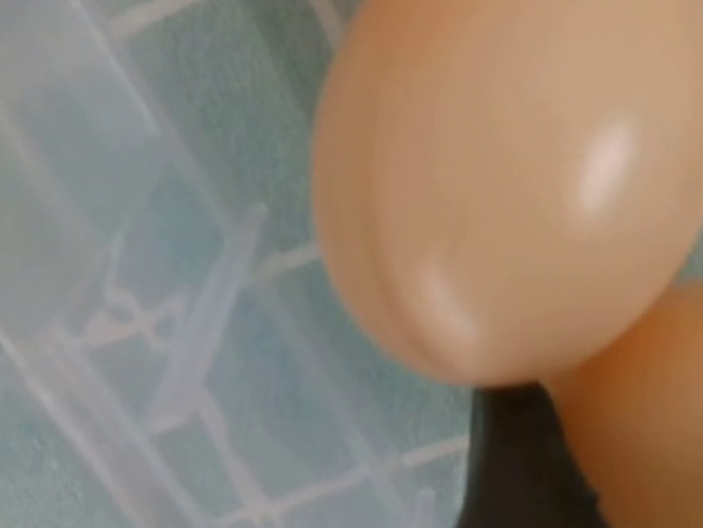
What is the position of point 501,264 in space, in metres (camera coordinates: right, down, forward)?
(0.014, 0.000, 0.090)

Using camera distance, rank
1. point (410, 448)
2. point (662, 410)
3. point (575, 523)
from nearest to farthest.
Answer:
point (575, 523) < point (662, 410) < point (410, 448)

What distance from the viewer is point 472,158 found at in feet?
0.287

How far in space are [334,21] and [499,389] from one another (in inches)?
1.88

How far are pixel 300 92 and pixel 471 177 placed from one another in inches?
1.61

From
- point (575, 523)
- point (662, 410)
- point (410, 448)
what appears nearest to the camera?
point (575, 523)

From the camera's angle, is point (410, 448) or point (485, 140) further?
point (410, 448)

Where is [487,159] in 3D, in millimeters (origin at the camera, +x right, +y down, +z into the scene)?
(12, -9, 87)

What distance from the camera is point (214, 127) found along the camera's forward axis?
0.126 m

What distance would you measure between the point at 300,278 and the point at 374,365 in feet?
0.058

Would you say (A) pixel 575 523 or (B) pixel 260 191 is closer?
(A) pixel 575 523

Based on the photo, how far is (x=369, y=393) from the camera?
0.144m

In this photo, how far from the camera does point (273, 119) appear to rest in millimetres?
125

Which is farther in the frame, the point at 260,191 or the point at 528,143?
the point at 260,191

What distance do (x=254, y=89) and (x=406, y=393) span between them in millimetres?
51

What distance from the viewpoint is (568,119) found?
0.283 feet

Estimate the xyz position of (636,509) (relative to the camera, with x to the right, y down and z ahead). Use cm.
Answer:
(3.1, 2.6, 10.6)

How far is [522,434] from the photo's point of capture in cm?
9.6

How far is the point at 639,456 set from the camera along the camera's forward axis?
0.346 feet

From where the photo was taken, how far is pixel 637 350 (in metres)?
0.108

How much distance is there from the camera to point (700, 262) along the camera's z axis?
0.131 m

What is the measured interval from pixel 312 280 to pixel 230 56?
33 millimetres
